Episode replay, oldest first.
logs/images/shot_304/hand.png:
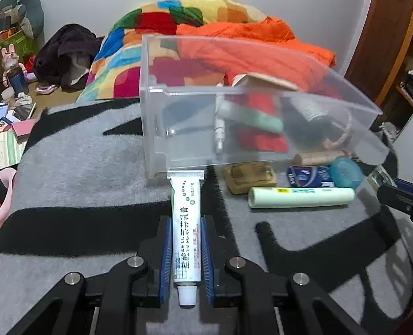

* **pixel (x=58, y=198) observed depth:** 0.13 m
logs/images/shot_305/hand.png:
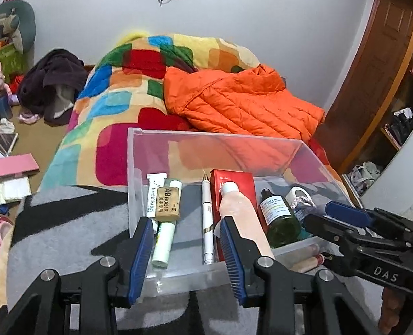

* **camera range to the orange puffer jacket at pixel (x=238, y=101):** 0.54 m
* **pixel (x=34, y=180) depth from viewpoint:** 0.46 m
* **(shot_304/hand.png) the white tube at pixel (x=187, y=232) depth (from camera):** 0.11 m
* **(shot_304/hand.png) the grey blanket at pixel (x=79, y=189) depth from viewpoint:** 0.14 m
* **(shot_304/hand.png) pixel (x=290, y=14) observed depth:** 1.39 m
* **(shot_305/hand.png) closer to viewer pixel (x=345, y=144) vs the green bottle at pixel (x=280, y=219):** the green bottle at pixel (x=280, y=219)
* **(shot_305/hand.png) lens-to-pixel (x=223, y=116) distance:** 0.53 m
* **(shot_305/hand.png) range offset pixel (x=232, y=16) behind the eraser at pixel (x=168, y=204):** 1.12 m
